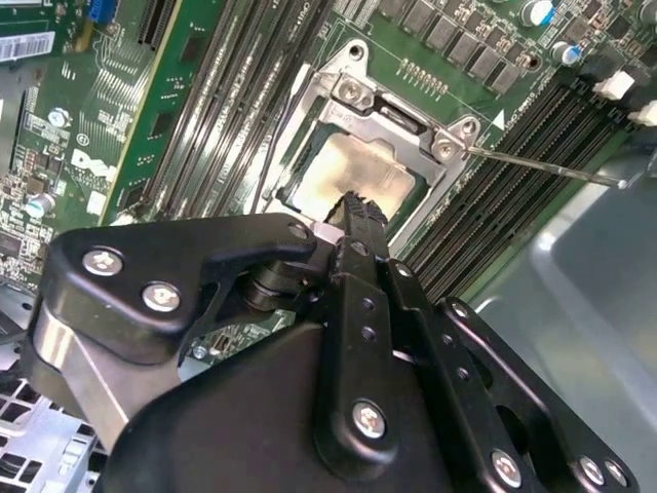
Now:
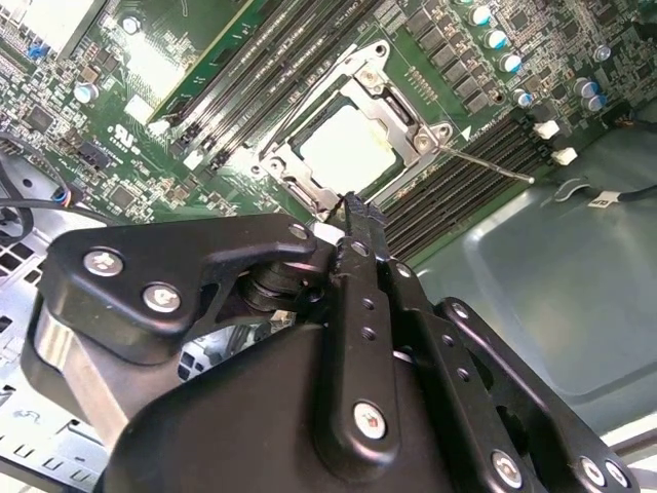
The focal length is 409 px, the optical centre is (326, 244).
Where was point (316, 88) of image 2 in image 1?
[290, 124]
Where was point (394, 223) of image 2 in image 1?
[436, 252]
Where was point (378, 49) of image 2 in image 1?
[352, 52]
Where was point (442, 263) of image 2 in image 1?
[511, 286]
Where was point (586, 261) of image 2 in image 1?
out of view
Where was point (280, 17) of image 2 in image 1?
[220, 53]
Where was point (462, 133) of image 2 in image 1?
[494, 122]
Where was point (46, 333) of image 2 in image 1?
on the gripper
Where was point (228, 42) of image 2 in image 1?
[160, 106]
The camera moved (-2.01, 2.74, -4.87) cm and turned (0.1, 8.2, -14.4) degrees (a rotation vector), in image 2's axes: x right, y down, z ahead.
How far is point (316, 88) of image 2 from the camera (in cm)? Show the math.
Same point in image 1: (290, 124)
Lens distortion: small
Without the rotation = (290, 124) rotated by (-0.1, -8.2, 14.4) degrees = (262, 110)
Disparity in x = 262 - 316 = -54 px
Pixels from centre = 262 - 326 = -64 px
Depth = (focal length * move right - pixels from centre * move ahead) / disparity = (409 * (-2.01) - (-64) * (-4.87)) / (-54) = (-822.09 - 311.68) / (-54) = -1133.77 / (-54) = 21.0 cm
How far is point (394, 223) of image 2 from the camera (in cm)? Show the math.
Same point in image 1: (436, 252)
Lens distortion: small
Without the rotation = (436, 252) rotated by (-0.1, -8.2, 14.4) degrees = (370, 272)
Disparity in y = 272 - 223 = 49 px
Pixels from centre = 272 - 244 = 28 px
Depth = (focal length * move down - pixels from centre * move ahead) / disparity = (409 * 2.74 - 28 * (-4.87)) / 49 = (1120.66 - (-136.36)) / 49 = 1257.02 / 49 = 25.7 cm
